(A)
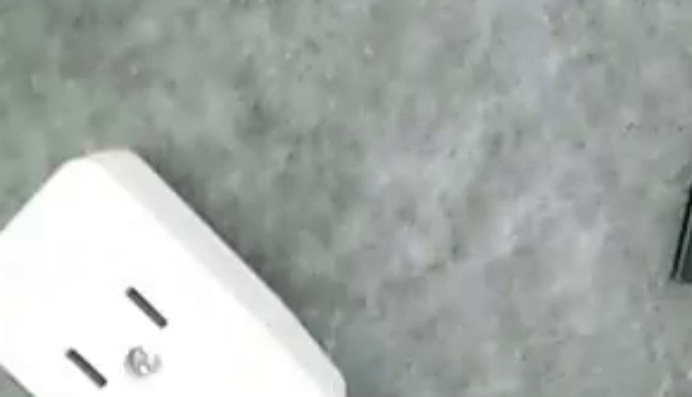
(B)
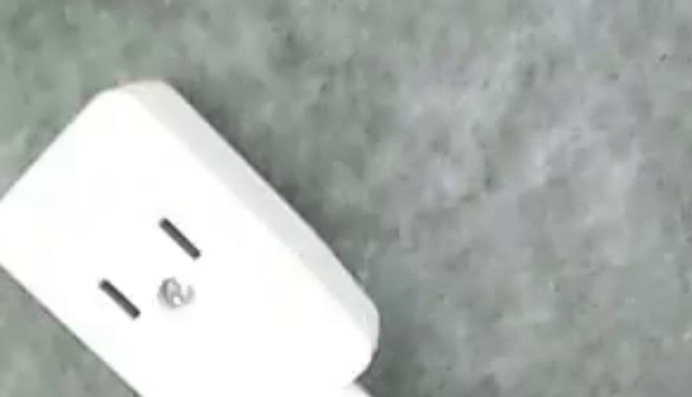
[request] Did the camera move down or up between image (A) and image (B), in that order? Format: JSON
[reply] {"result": "down"}
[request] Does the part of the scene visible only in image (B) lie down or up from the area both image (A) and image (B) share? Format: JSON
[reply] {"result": "down"}
